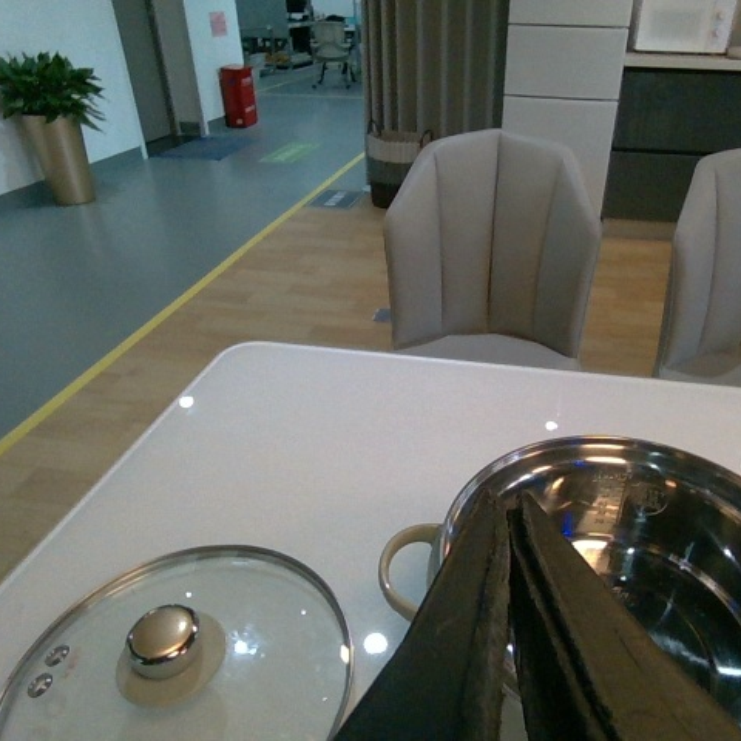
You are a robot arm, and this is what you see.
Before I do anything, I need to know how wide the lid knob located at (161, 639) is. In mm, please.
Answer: About 44 millimetres
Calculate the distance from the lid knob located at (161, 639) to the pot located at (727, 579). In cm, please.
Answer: About 37.8 centimetres
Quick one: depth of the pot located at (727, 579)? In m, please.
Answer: About 0.416 metres
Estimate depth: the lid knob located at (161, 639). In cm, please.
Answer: About 39.6 centimetres
